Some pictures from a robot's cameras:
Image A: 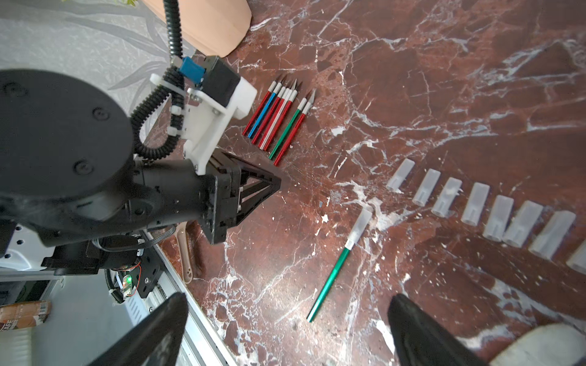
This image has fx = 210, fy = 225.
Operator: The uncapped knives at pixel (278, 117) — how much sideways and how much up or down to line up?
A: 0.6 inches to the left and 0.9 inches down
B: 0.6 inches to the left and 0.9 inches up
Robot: B
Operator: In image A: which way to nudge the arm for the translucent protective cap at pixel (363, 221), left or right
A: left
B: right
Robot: B
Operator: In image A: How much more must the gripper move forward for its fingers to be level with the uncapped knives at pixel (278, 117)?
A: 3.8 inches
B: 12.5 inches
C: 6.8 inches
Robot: B
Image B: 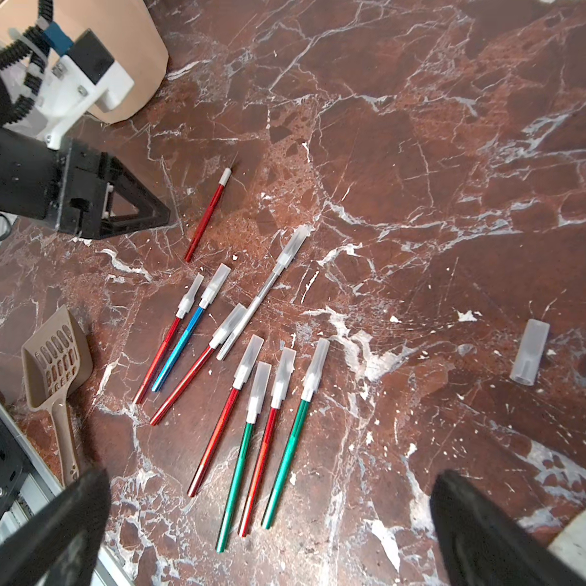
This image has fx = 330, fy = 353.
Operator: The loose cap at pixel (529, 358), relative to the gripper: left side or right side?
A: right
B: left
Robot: A
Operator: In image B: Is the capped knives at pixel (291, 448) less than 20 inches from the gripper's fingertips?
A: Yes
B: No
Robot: A
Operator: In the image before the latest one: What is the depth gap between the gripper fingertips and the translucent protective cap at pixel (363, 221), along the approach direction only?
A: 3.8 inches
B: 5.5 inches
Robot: B
